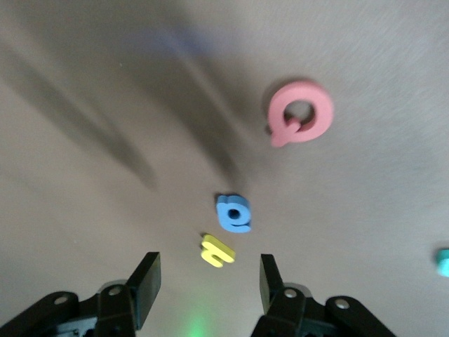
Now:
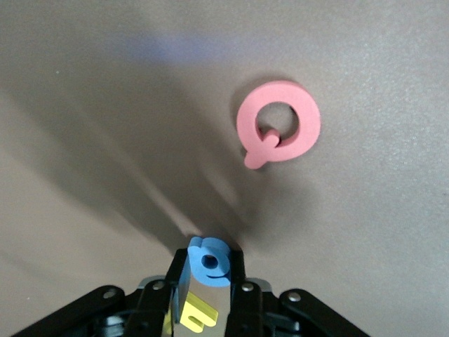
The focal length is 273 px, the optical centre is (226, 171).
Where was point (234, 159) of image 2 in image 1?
[261, 138]
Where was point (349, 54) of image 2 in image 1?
[359, 64]
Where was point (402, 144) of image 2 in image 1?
[391, 132]
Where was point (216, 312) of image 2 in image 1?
[233, 252]
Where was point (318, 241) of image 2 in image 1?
[320, 200]
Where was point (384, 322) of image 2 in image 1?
[362, 258]
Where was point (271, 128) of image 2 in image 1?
[293, 116]
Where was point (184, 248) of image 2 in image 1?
[213, 203]
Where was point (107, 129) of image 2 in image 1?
[158, 111]
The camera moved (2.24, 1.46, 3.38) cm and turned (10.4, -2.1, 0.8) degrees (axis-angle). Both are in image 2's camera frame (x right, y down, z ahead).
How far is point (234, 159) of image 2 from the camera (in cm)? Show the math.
Same point in image 1: (261, 138)
Lens distortion: small
Corrected for the turn = (261, 138) rotated by (-10.4, 2.1, -0.8) degrees = (271, 187)
Parallax in x = 271 - 234 = 37 px
Pixels from centre = 271 - 226 = 45 px
Depth = (focal length · move right - pixels from centre · move ahead) / parallax = (273 · 2.24 - 45 · 3.38) / 37 = (611.52 - 152.1) / 37 = 459.42 / 37 = 12.4 cm
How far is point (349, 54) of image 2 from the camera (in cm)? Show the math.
Same point in image 1: (359, 64)
Lens distortion: small
Corrected for the turn = (359, 64) rotated by (-10.4, 2.1, -0.8) degrees = (363, 115)
Parallax in y = 115 - 54 = 61 px
Pixels from centre = 115 - 171 = -56 px
Depth = (focal length · move down - pixels from centre · move ahead) / parallax = (273 · 1.46 - (-56) · 3.38) / 61 = (398.58 - (-189.28)) / 61 = 587.86 / 61 = 9.6 cm
